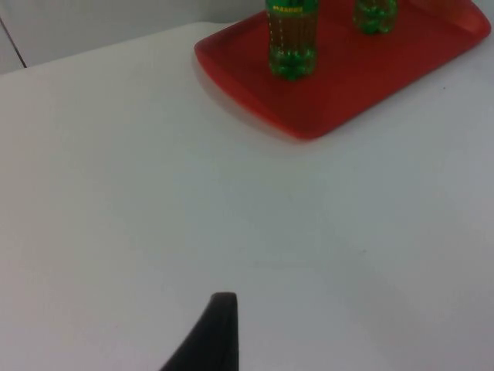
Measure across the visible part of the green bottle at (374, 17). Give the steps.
Physical size ≈ 5.9 cm
Endpoints: (353, 17), (396, 17)
Size in the image = 396 - 353 = 43 px
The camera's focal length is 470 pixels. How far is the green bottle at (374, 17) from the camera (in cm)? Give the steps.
Distance from the camera = focal length × physical size / size in the image = 470 × 5.9 / 43 = 64.5 cm
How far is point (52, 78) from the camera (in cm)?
68.1
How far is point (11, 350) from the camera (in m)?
0.418
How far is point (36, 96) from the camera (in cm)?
65.7
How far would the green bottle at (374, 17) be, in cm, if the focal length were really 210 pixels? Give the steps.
Distance from the camera = focal length × physical size / size in the image = 210 × 5.9 / 43 = 28.8 cm
